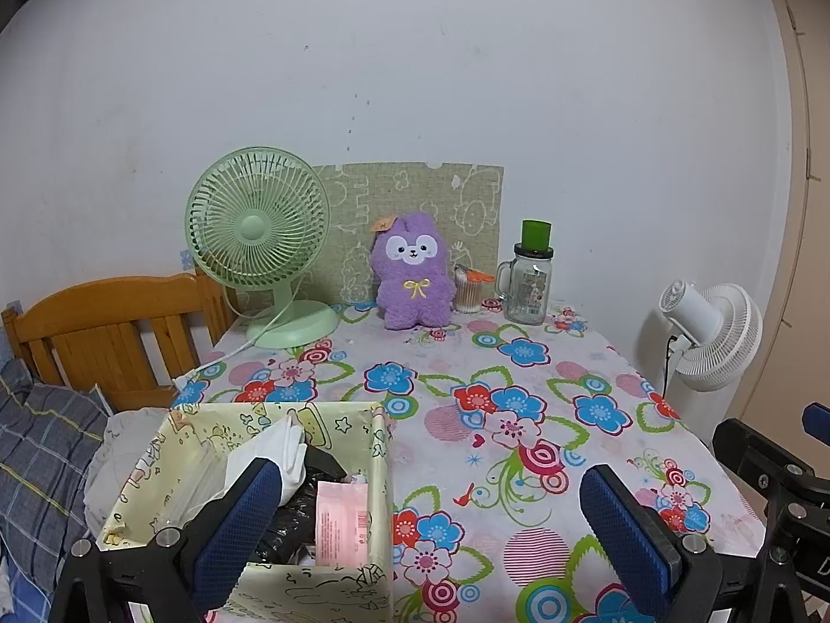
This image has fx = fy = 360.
Operator: If a robot sorting these two by position mixed up its rule and ordered them right-to-left instead of left-to-right, which comes first, the purple plush toy or the green desk fan?
Robot: the purple plush toy
Operator: In standard pixel coordinates, does the green desk fan have a smaller x-coordinate than the green lid?
Robot: yes
Operator: For the green lid to have a smaller x coordinate than the purple plush toy, which way must the x-axis increase across the image: right or left?
Robot: left
